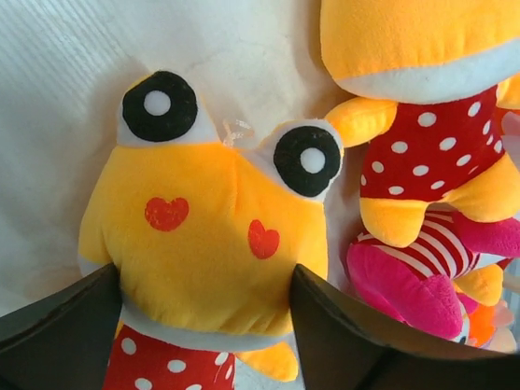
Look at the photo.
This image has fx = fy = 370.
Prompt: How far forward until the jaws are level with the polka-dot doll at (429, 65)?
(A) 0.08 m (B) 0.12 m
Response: A

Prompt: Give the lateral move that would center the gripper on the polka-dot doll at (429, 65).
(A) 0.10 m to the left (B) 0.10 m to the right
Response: B

